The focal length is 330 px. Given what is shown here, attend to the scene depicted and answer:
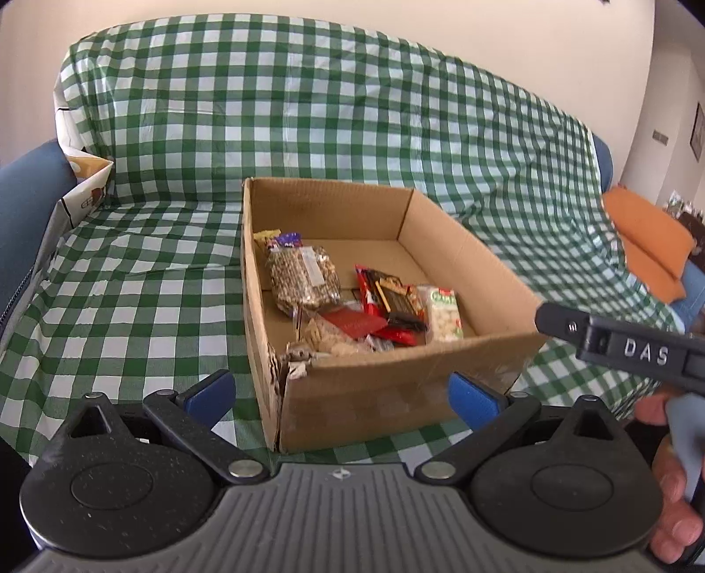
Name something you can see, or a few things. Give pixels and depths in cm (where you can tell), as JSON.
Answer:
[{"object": "green label", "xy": [445, 312], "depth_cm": 38.9}, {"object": "patterned paper bag", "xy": [84, 184], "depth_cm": 41.6}, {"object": "open cardboard box", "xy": [397, 392], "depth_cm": 24.6}, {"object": "blue armrest", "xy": [27, 198]}, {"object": "green checked cloth", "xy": [309, 123], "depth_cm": 64.5}]

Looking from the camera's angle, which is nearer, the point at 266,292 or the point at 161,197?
the point at 266,292

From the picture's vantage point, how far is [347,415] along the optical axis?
0.809 feet

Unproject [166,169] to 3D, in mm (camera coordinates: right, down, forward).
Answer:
(-349, -246, 550)

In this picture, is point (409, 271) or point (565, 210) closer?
point (409, 271)

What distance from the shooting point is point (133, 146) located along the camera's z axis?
0.50 metres

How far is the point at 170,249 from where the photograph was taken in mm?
479

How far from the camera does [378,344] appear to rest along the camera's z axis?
343 millimetres

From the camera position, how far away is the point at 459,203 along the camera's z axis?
74.8cm

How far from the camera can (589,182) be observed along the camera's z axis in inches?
38.34

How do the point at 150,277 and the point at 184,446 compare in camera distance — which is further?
the point at 150,277

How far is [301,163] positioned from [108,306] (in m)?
0.48

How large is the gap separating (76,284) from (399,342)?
1.535 ft

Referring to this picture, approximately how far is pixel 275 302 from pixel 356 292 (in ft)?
0.39

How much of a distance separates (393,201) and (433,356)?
36.8 centimetres

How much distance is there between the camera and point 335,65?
23.75 inches

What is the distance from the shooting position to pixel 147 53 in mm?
453

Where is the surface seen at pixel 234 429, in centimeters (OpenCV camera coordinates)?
(-10.3, 12.8, 28.0)
